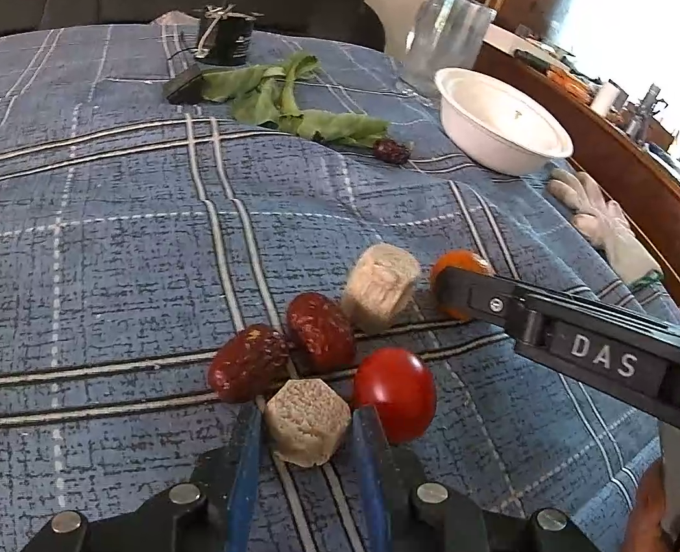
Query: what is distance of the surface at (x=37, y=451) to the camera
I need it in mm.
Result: Roughly 87 mm from the viewpoint.
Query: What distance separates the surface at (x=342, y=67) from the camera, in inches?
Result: I'd estimate 17.2 in.
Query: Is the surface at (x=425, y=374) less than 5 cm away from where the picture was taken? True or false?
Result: false
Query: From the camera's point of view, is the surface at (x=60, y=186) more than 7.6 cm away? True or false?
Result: true
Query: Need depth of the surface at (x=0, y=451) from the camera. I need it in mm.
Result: About 81 mm.
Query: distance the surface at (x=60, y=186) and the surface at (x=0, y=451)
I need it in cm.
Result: roughly 13.6 cm
